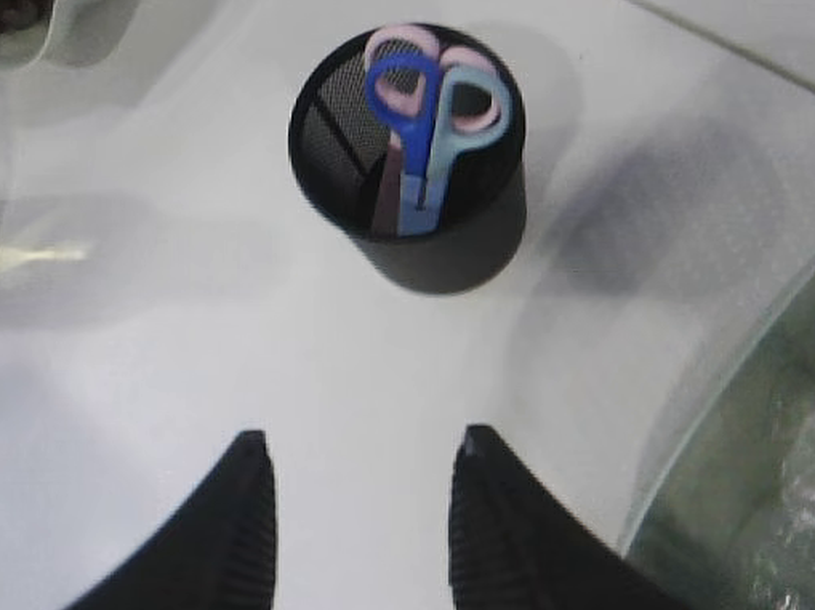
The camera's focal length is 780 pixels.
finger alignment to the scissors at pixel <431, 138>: 3.0 centimeters to the right / 0.5 centimeters up
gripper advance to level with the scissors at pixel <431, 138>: 17.5 centimeters
